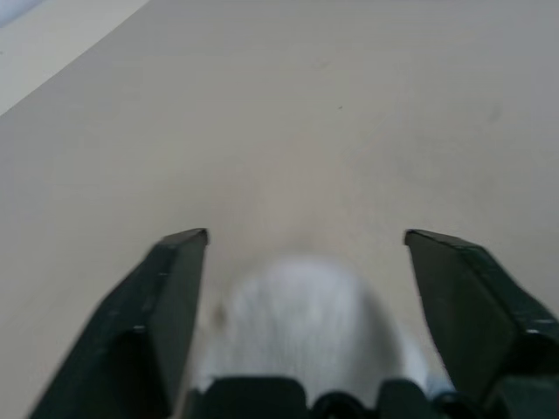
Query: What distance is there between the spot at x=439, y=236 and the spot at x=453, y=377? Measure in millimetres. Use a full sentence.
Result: The distance separating the spot at x=439, y=236 and the spot at x=453, y=377 is roughly 35mm.
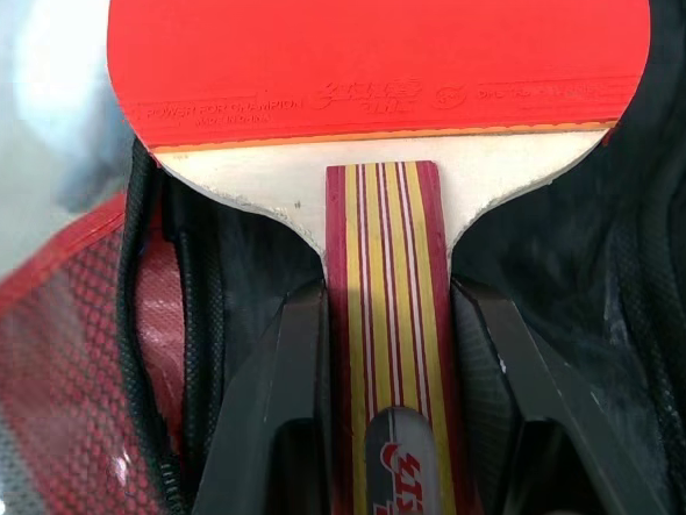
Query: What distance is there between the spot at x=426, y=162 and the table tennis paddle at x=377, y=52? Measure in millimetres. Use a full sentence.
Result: The distance separating the spot at x=426, y=162 and the table tennis paddle at x=377, y=52 is roughly 30mm.
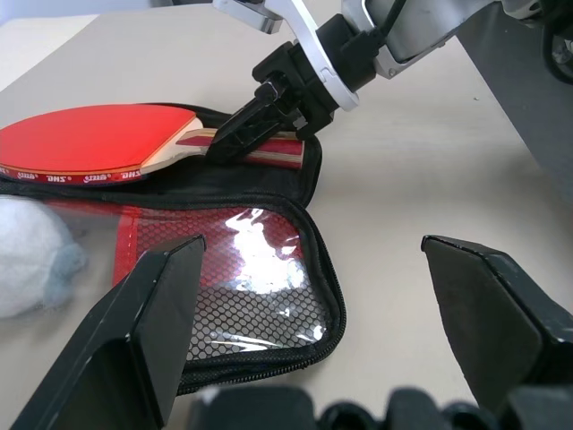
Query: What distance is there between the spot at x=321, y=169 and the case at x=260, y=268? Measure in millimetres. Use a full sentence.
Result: The distance separating the spot at x=321, y=169 and the case at x=260, y=268 is roughly 125mm.
